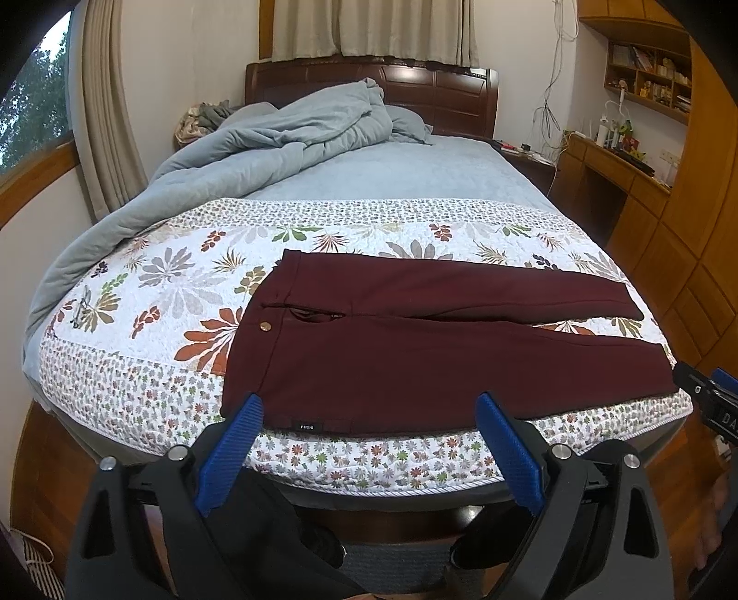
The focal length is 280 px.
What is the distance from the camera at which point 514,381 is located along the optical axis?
37.3 centimetres

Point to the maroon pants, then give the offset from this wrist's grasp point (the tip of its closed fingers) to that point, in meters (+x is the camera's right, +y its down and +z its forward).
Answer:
[415,351], offset (0.070, 0.019, 0.283)

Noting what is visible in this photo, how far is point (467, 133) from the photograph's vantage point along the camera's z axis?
1.612m

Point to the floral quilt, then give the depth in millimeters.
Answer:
(138, 323), 420 millimeters

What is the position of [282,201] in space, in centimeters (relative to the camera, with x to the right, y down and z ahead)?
(-27.4, -36.2, 83.0)

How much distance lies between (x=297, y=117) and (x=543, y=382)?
1377mm

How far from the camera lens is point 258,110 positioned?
4.425 ft

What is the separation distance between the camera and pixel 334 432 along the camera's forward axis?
325 millimetres

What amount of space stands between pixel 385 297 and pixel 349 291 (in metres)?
0.064

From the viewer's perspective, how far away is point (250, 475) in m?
0.285

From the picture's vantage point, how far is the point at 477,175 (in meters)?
1.018

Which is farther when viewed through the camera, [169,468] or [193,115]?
[193,115]

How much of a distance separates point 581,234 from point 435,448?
874 mm

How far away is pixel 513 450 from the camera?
0.081 meters

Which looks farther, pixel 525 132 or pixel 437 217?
pixel 525 132

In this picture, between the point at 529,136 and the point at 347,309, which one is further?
the point at 529,136

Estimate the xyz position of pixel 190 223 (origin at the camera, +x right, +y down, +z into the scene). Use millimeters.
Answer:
(-537, -275, 702)

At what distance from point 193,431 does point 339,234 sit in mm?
547

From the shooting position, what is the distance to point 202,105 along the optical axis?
1.384m
